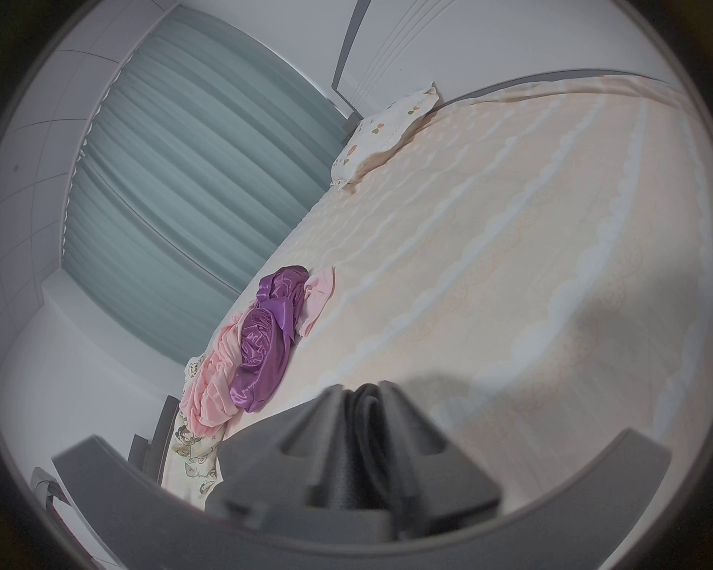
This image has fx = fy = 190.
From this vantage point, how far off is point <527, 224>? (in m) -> 0.106 m
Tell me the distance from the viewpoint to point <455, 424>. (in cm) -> 7.9 cm
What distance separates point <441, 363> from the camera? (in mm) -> 105 mm
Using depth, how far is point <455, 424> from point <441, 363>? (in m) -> 0.035 m
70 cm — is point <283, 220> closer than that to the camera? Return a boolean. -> false
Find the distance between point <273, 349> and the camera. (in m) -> 0.223 m
